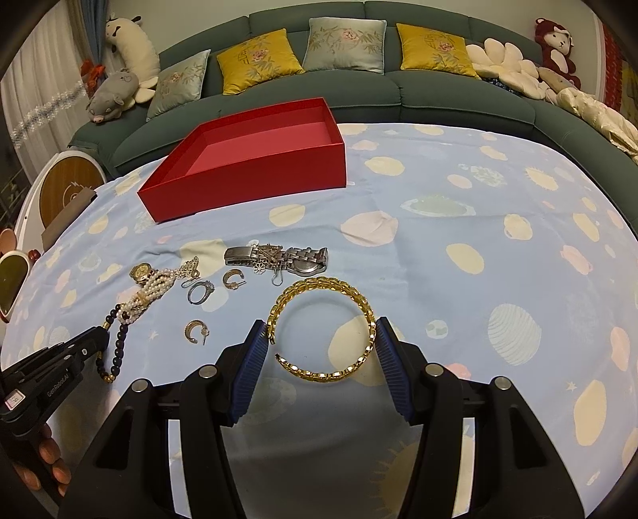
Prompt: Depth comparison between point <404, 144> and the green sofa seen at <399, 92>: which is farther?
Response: green sofa seen at <399, 92>

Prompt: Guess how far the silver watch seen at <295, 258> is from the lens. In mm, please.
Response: 187

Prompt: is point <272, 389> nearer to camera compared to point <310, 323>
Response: Yes.

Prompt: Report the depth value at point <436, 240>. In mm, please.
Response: 182

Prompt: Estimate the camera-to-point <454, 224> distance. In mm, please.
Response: 192

